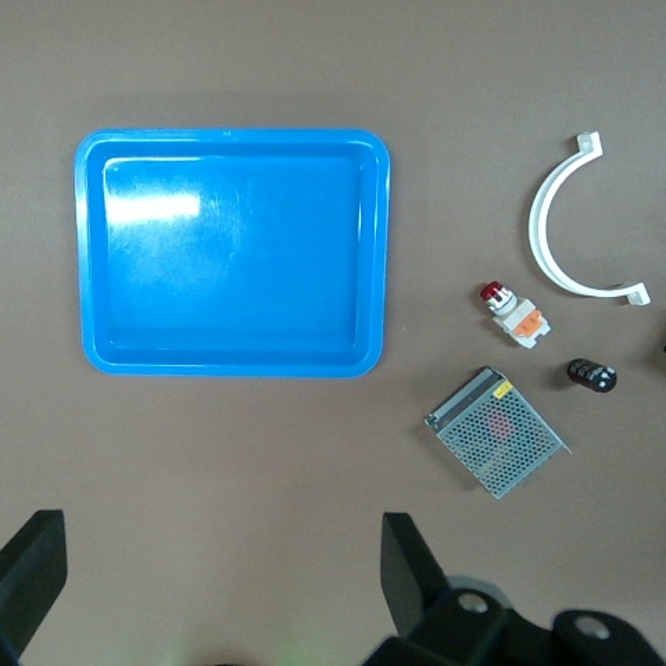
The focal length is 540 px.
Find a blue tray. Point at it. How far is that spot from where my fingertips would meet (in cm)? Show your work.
Where the fingertips would meet: at (223, 542), depth ≈ 16.4 cm
Blue tray: at (232, 243), depth ≈ 60.6 cm
Ahead = object depth - fingertip depth = 60.6 - 16.4 = 44.2 cm
Right of the fingertips ≈ -1.7 cm
Down from the fingertips ≈ -17.0 cm
Distance = √(ahead² + right² + down²) = √(44.2² + (-1.7)² + (-17.0)²) = 47.4 cm
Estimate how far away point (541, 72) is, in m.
0.57
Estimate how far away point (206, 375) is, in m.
0.61
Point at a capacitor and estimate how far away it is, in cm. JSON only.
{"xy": [600, 378], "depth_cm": 57.4}
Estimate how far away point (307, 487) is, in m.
0.66
